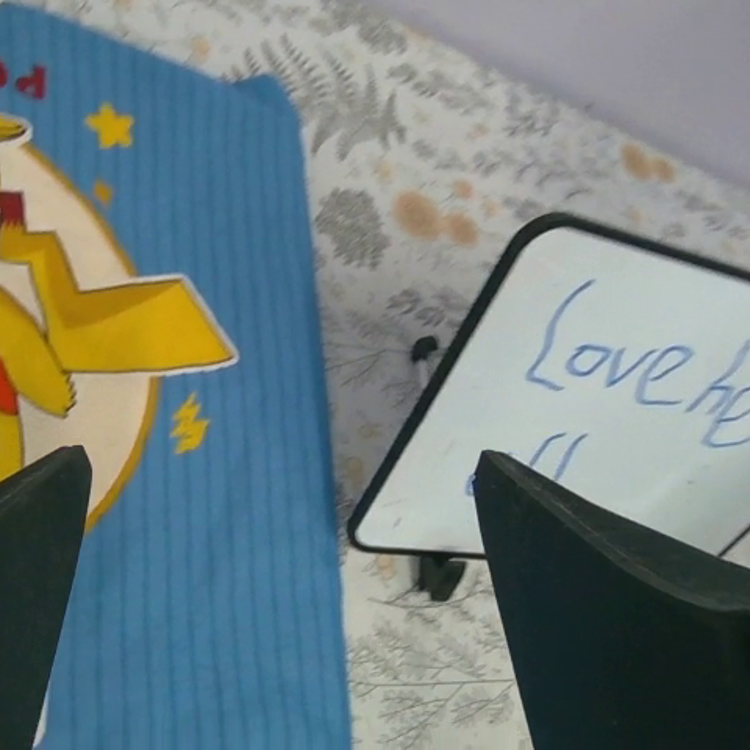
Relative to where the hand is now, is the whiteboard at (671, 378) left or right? Looks like right.
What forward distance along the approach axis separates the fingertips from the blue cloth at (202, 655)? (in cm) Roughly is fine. 3 cm along the approach axis.
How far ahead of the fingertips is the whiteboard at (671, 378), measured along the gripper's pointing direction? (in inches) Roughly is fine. Around 5 in to go.
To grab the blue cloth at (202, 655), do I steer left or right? Pretty sure it's left.
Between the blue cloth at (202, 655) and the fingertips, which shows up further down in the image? The blue cloth at (202, 655) is further down in the image.
